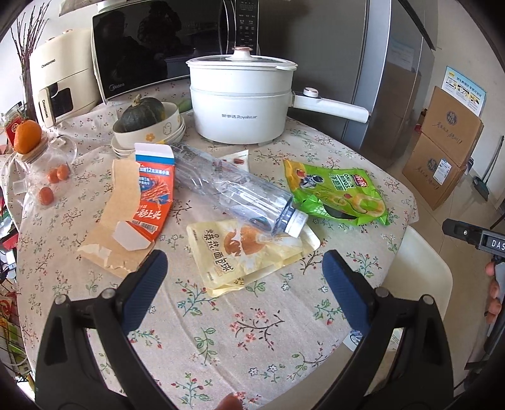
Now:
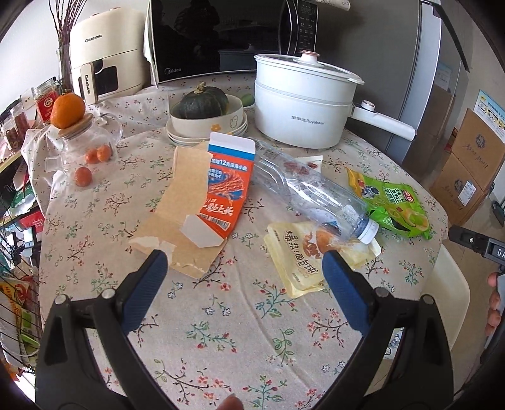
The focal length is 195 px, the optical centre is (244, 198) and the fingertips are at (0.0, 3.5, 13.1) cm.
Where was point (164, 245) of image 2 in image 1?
[102, 251]
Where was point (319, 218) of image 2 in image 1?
[245, 214]
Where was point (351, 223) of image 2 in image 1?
[277, 217]
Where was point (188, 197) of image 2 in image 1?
[124, 205]
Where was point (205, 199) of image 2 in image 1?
[138, 206]
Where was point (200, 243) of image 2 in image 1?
[129, 247]
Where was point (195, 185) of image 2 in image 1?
[129, 194]
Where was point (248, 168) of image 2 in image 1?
[170, 172]
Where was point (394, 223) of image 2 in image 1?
[332, 211]
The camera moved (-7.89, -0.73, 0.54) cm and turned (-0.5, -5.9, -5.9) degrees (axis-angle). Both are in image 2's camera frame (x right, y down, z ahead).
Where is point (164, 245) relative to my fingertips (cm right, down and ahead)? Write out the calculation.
In image 1: (102, 251)
Lens distortion: too large to triangulate
Depth by eye ≈ 22.2 cm
Right of the camera ≈ -10.0 cm
Down from the camera ≈ 5.8 cm
From the fingertips = (right, down, depth) − fingertips = (-10.0, 5.8, 22.2) − (0.0, 3.5, 13.1) = (-10.0, 2.3, 9.1) cm
Is that point where the fingertips would close? no
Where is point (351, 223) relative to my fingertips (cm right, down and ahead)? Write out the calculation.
In image 1: (277, 217)
Lens distortion: too large to triangulate
Depth by eye ≈ 20.6 cm
Right of the camera ≈ 12.8 cm
Down from the camera ≈ 3.0 cm
From the fingertips = (right, down, depth) − fingertips = (12.8, 3.0, 20.6) − (0.0, 3.5, 13.1) = (12.8, -0.5, 7.5) cm
Is that point where the fingertips would close? no
